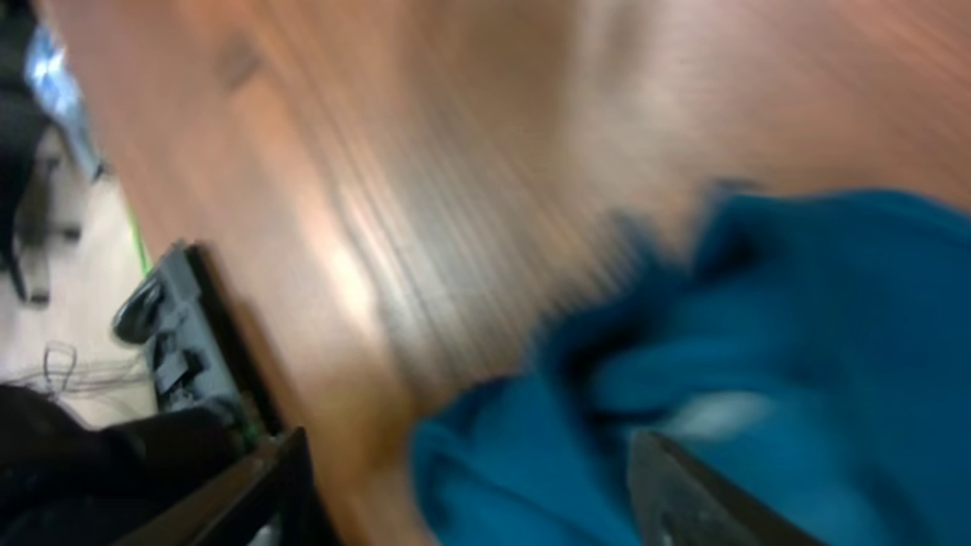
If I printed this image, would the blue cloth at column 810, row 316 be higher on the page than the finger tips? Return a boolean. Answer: True
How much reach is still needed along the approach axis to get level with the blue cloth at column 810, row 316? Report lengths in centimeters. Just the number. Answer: 9.1
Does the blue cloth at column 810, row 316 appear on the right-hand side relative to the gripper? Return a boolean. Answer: True
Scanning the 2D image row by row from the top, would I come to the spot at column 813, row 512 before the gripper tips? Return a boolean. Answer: False
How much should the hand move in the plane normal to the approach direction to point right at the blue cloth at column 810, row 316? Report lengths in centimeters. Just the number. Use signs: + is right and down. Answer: (12.5, 2.1)
